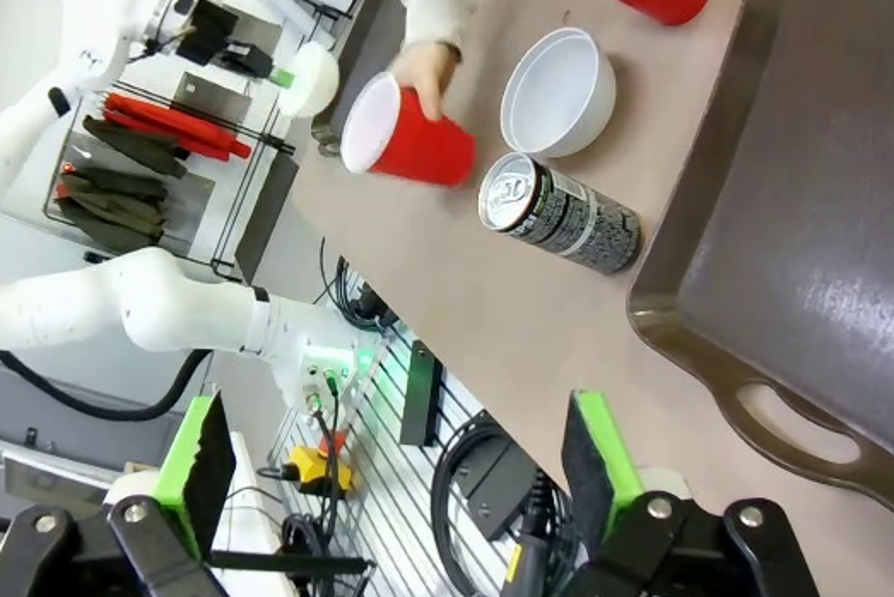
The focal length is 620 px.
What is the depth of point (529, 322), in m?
0.495
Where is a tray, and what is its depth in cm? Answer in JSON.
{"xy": [780, 279], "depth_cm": 31.0}
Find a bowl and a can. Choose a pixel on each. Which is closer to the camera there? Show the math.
Bowl: pixel (559, 94), depth ≈ 52.9 cm
Can: pixel (529, 202), depth ≈ 36.6 cm
Depths: 36.6 < 52.9
Closer: can
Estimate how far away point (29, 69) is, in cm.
387.5
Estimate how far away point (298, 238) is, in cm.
371.7
